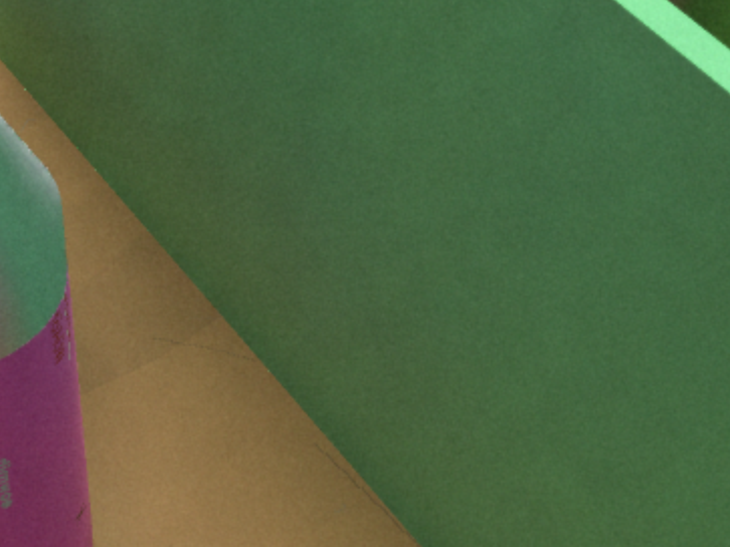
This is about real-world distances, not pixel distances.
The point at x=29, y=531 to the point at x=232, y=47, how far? Roughly 5.7 in.
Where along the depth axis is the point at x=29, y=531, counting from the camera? 19.4 in, roughly.
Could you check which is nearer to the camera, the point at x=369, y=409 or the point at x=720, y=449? the point at x=720, y=449
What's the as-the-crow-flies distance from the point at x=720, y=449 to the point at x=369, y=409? I'd say 6.3 in.
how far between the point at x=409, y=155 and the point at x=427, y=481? Estimated: 4.2 in.
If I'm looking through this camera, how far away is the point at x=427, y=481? About 21.4 in.
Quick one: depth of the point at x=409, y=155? About 18.9 in.
